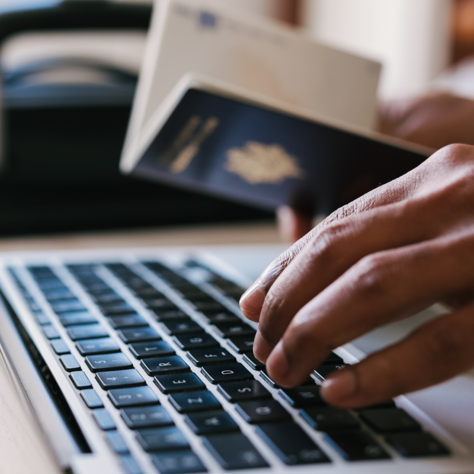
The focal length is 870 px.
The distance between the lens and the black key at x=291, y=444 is 21.9 cm.
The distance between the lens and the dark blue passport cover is 36.9 cm.
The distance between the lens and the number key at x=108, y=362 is 27.2 cm.
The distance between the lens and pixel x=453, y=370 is 22.0 cm.
